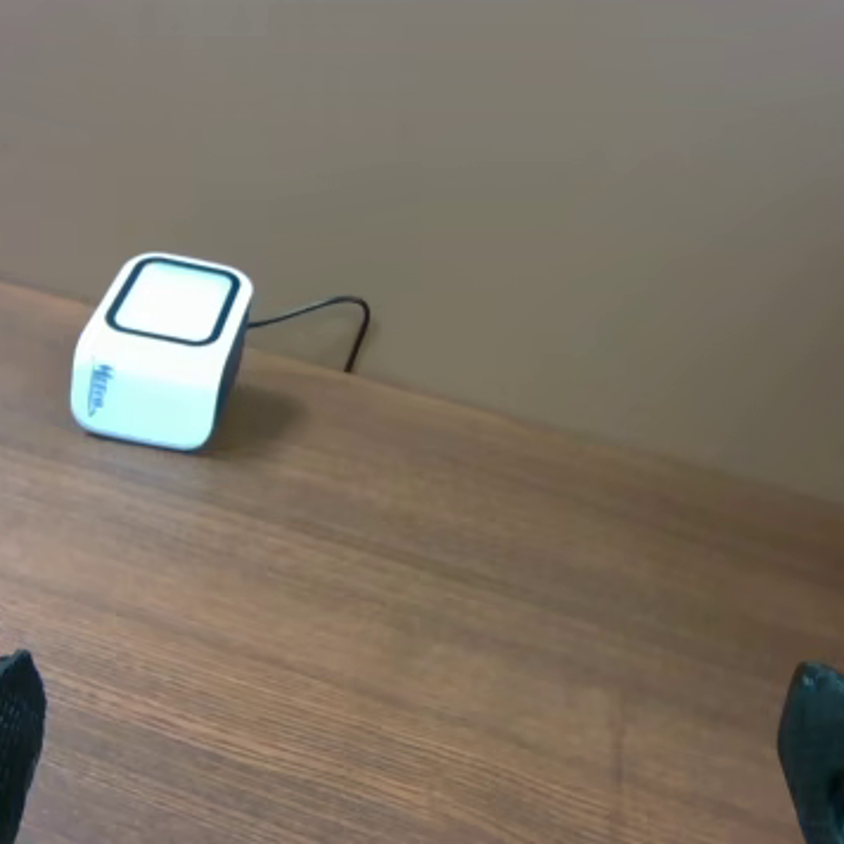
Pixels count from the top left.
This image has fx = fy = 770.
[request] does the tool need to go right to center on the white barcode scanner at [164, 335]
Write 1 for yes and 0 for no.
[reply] 0
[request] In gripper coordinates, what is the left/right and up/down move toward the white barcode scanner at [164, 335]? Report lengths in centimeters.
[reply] 15.5 left and 8.0 down
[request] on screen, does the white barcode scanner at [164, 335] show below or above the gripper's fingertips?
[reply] above
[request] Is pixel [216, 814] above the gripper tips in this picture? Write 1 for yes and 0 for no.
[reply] 0
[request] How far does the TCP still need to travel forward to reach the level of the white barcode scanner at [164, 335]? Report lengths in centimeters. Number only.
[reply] 37.7
